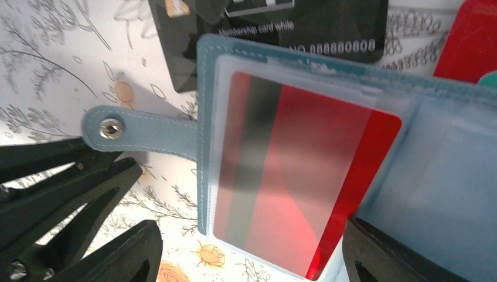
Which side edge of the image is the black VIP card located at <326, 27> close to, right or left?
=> Right
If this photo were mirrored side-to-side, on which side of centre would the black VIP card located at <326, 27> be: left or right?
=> Left
